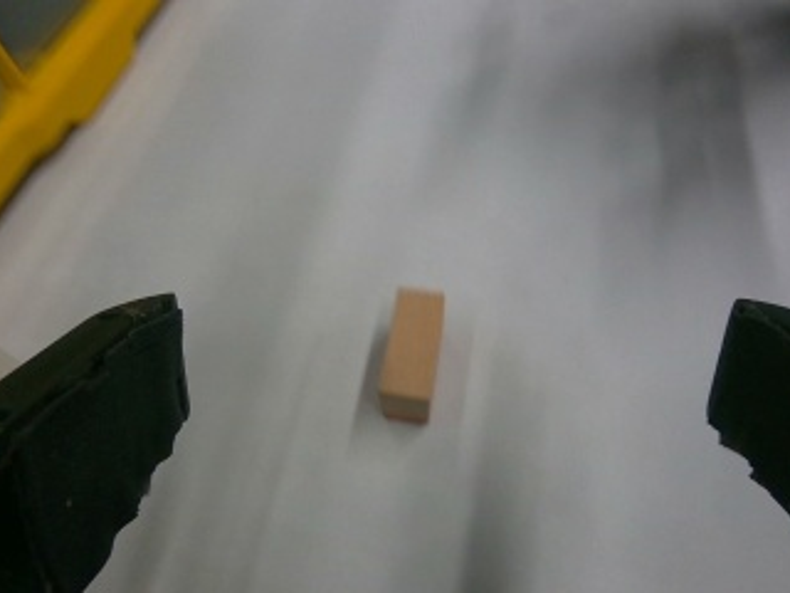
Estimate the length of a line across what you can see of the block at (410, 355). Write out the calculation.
Real size ≈ 1.5 cm
Opposite edges: (387, 352), (438, 359)
Apparent size = sqrt((438 - 387)^2 + (359 - 352)^2) = 51 px
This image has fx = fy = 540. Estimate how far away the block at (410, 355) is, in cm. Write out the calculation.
Depth = focal length * real size / apparent size = 540 * 1.5 / 51 = 15.9 cm
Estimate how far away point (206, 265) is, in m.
0.204
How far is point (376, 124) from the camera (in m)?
0.243
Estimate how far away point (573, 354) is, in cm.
18.4
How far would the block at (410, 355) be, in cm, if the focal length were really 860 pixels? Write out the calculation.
Depth = focal length * real size / apparent size = 860 * 1.5 / 51 = 25.3 cm
